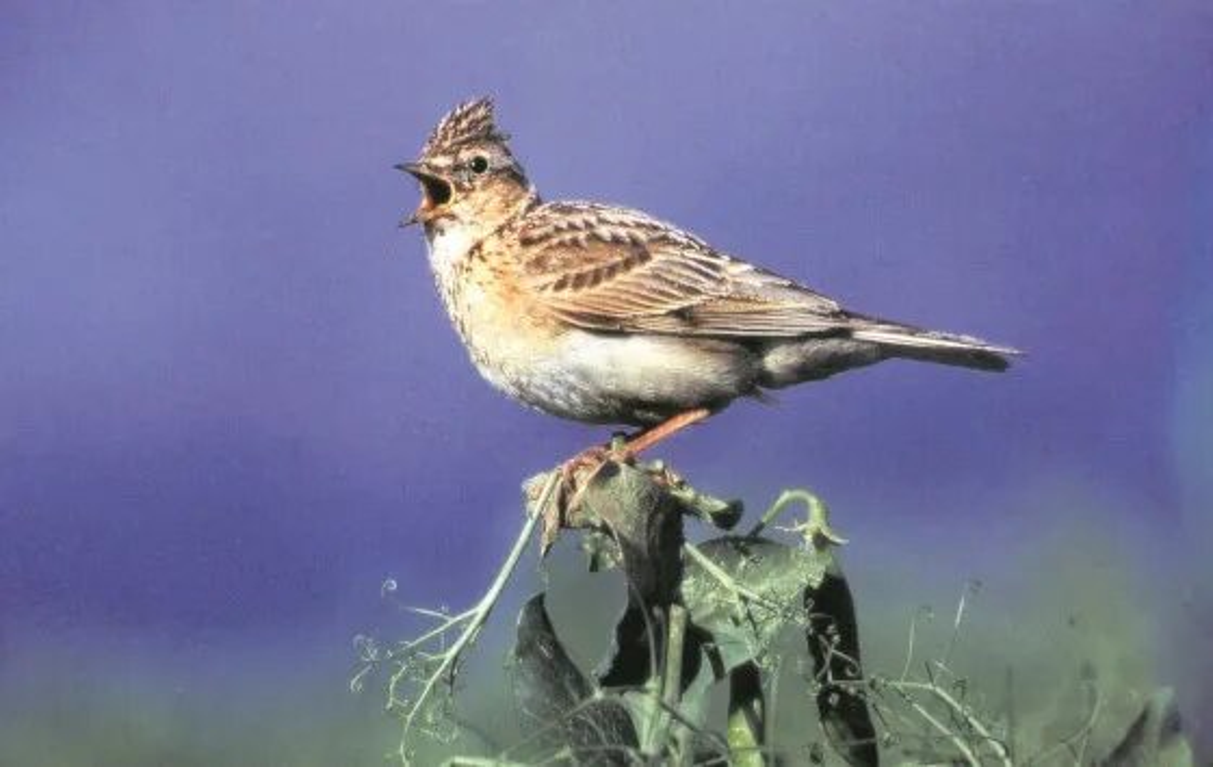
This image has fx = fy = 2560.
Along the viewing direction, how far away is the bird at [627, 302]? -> 70.2 cm.
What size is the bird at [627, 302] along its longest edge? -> 16.8 cm.
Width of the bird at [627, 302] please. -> 6.6 cm.
